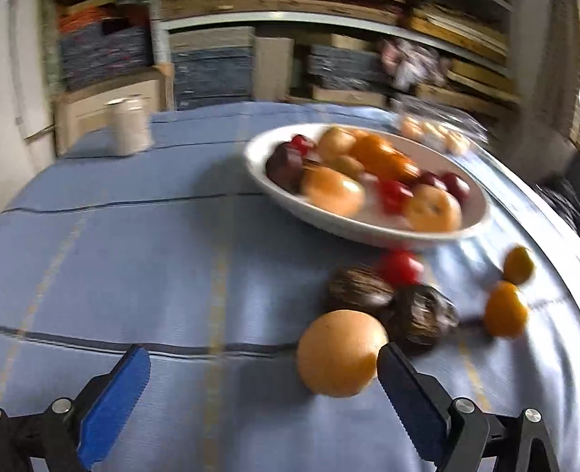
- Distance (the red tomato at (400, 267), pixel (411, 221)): 2.4 in
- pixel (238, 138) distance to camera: 16.3 in
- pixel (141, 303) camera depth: 6.5 in
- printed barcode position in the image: not in frame
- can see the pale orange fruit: yes
